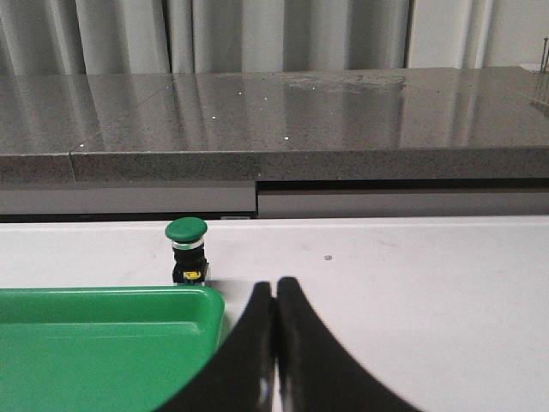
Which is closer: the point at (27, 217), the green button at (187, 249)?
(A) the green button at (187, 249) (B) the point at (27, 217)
A

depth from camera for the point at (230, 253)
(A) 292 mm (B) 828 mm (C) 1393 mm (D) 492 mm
D

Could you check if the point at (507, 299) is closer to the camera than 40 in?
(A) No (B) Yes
B

